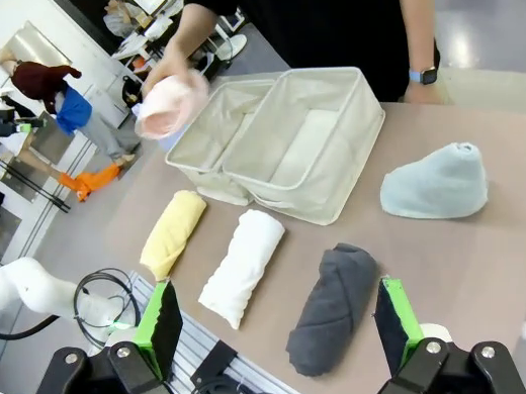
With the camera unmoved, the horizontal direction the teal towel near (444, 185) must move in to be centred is left.
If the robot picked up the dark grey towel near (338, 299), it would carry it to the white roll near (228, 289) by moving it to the left in the frame.
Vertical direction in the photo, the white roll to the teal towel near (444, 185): up.
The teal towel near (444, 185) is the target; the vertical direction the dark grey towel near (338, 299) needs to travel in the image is up.
